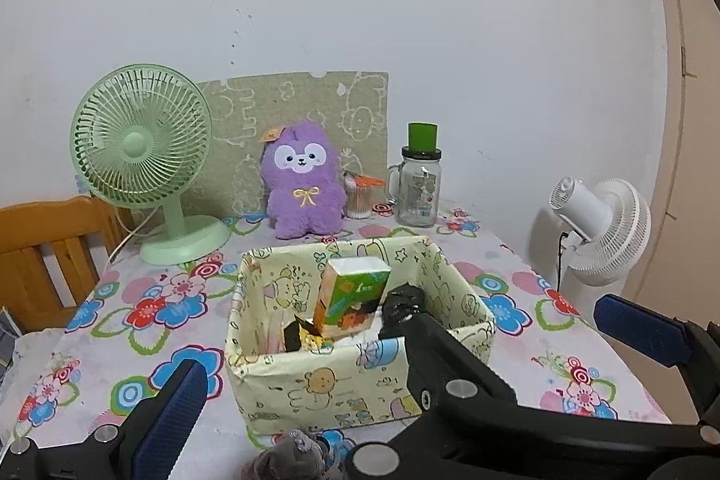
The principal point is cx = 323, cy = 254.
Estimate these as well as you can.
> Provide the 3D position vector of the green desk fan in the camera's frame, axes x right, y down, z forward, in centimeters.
(-25.3, -14.9, 39.8)
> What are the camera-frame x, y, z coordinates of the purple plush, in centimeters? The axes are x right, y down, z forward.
(-4.2, -14.2, 56.1)
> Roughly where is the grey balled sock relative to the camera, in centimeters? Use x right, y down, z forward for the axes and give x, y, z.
(-2.6, 12.5, 19.9)
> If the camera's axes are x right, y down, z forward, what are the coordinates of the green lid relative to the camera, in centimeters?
(16.2, -22.7, 53.7)
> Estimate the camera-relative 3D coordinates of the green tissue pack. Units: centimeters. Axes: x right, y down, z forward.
(1.8, 2.0, 28.3)
